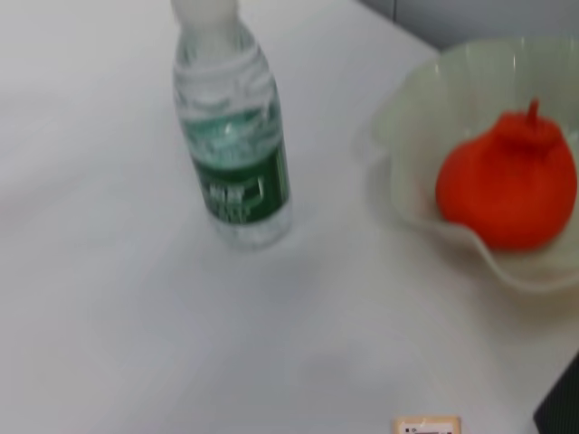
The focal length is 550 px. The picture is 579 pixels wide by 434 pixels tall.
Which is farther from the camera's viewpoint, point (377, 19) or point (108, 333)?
point (377, 19)

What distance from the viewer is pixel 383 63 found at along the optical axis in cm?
49.6

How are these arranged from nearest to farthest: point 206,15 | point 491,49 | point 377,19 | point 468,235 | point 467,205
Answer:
point 206,15, point 468,235, point 467,205, point 491,49, point 377,19

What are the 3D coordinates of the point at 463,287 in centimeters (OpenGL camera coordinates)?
(10.7, -4.4, -35.2)

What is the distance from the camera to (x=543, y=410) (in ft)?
0.934

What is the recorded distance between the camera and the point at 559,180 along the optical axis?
0.335m

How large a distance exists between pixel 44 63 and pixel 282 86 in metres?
0.239

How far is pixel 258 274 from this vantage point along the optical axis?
14.56 inches

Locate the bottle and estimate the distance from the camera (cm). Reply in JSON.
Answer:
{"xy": [232, 144], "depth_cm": 30.7}

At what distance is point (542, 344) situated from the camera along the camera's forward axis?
0.324 metres

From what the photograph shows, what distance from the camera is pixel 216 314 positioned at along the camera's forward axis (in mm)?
354

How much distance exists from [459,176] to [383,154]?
0.311 ft

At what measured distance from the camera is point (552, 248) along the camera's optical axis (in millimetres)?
354

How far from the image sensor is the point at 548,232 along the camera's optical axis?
0.335m

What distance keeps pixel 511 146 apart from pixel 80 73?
39.5 centimetres

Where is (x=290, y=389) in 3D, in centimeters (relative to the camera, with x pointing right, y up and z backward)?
(-0.3, -9.9, -31.9)

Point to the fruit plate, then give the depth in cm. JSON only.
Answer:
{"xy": [407, 136], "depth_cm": 38.3}

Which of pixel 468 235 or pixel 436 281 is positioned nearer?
pixel 468 235

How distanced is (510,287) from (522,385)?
64mm

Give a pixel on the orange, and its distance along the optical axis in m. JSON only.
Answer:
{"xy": [506, 191], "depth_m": 0.335}

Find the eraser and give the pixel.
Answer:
[426, 425]
